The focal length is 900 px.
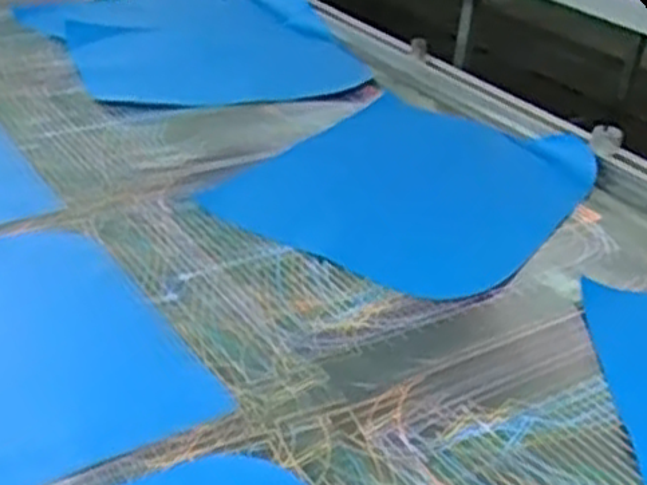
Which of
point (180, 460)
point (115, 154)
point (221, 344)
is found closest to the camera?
point (180, 460)

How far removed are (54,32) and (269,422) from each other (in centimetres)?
80.3

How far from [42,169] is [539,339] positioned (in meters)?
0.59

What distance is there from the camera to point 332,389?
74.5 centimetres

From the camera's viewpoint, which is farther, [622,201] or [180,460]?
[622,201]

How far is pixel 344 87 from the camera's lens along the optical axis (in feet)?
4.16

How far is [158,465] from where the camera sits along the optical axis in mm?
657

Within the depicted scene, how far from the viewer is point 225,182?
1010mm

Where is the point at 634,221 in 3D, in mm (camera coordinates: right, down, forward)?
(352, -24, 1016)

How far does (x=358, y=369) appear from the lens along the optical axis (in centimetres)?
76.5

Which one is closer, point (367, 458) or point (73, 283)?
point (367, 458)

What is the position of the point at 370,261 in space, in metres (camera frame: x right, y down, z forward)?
(0.048, 0.020, 0.914)

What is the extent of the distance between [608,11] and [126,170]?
1796 millimetres

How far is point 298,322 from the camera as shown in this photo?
2.678ft

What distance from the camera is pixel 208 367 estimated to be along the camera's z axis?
74.3cm

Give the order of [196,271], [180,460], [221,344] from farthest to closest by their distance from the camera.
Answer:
[196,271]
[221,344]
[180,460]

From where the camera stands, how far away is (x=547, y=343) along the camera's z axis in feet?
2.67

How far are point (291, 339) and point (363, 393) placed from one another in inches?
3.56

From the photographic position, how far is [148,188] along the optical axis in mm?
980

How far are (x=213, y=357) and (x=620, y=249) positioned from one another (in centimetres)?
46.3

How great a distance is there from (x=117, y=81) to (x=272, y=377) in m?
0.60

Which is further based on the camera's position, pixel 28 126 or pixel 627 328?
pixel 28 126

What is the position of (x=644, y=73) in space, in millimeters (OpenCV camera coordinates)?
(934, -492, 2601)
